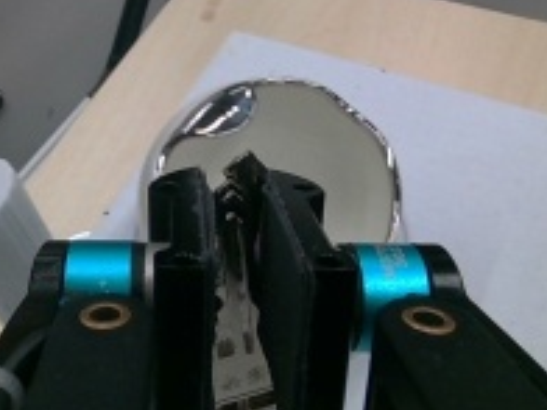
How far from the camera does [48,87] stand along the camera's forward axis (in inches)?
54.02

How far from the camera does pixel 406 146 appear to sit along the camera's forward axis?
434mm

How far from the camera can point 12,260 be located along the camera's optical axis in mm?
103

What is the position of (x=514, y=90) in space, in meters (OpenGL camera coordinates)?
(0.177, 0.086, -0.487)

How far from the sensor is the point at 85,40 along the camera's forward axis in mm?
1458

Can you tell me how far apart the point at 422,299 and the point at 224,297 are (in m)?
0.044

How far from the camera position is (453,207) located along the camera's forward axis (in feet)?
1.337

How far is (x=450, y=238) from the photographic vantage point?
396 millimetres

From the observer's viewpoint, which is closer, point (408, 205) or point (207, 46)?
point (408, 205)

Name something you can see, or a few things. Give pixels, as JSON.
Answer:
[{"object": "bowl", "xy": [280, 157]}]

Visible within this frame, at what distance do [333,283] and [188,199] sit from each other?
1.20 inches

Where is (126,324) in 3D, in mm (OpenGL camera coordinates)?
(-17, -14, -68)

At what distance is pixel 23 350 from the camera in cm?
6.9

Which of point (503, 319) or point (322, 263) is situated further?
point (503, 319)

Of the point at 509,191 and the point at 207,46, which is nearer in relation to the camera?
the point at 509,191

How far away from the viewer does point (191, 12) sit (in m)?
0.545

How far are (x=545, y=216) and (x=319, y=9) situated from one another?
10.24 inches
